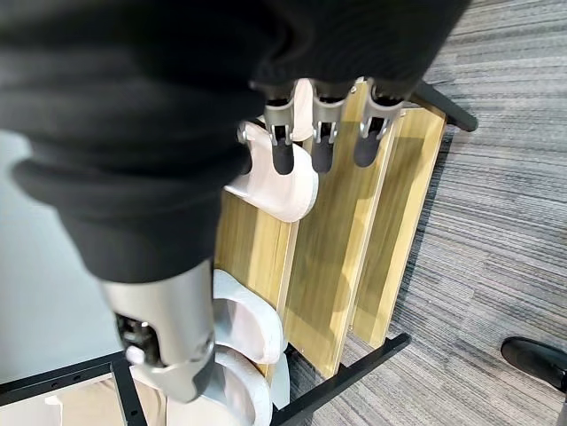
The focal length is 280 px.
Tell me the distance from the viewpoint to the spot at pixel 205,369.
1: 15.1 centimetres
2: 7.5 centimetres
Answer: 2
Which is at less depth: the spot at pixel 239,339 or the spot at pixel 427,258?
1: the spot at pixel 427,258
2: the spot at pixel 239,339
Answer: 2
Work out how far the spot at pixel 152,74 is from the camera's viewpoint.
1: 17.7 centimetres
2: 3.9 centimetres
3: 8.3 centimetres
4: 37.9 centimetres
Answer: 2
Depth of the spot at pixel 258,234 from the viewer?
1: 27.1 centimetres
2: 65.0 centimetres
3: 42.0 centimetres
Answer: 3
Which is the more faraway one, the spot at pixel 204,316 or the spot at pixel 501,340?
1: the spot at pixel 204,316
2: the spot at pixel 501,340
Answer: 2
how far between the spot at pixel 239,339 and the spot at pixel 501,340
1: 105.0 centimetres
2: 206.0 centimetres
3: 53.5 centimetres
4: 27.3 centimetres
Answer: 3
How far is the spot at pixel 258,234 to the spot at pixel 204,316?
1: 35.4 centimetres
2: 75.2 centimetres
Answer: 1
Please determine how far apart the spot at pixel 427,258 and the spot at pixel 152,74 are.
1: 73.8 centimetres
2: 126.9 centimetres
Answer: 1
